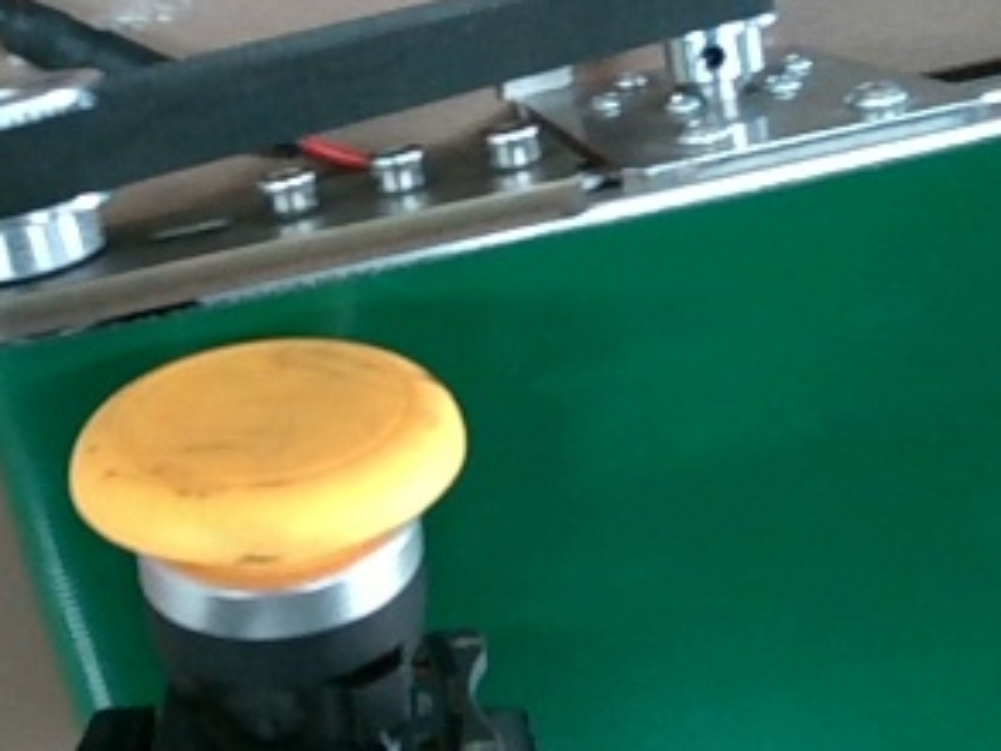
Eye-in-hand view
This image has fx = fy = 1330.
For my lab report, what is the width of the yellow button at [251, 464]?
=> 3.7 cm.
what is distance of the yellow button at [251, 464] to the camera
=> 12.3 cm.
